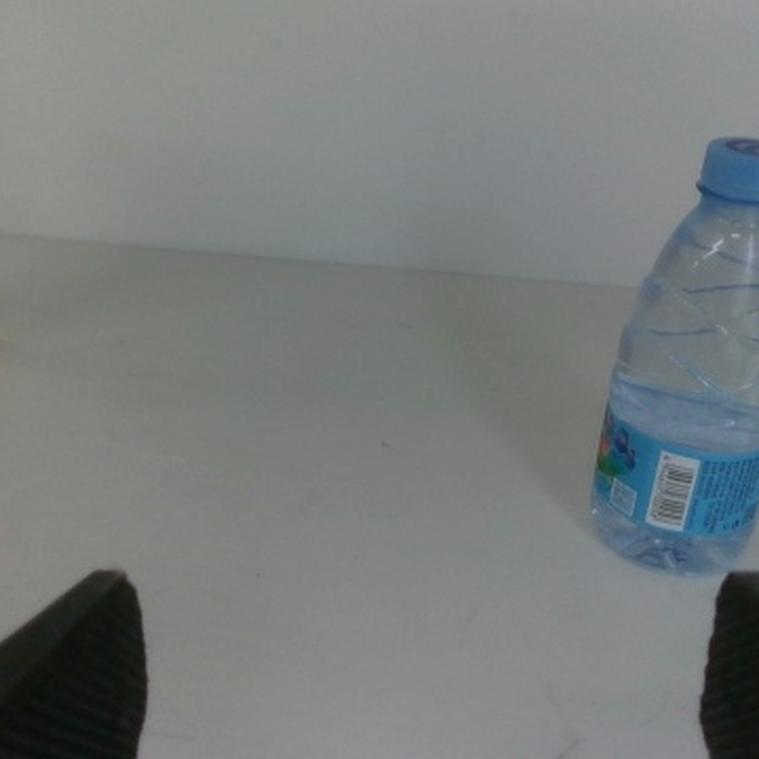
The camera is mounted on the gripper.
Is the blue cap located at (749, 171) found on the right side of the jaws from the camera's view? yep
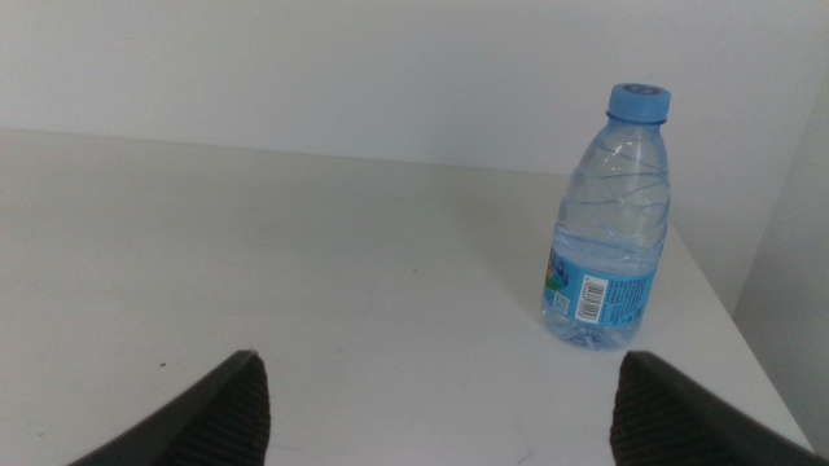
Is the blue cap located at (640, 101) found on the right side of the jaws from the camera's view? yep
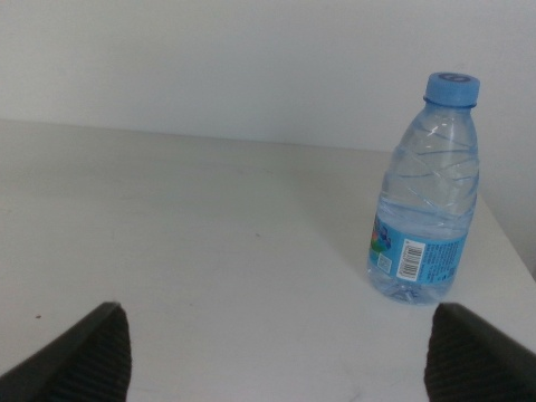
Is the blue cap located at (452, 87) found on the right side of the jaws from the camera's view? yep
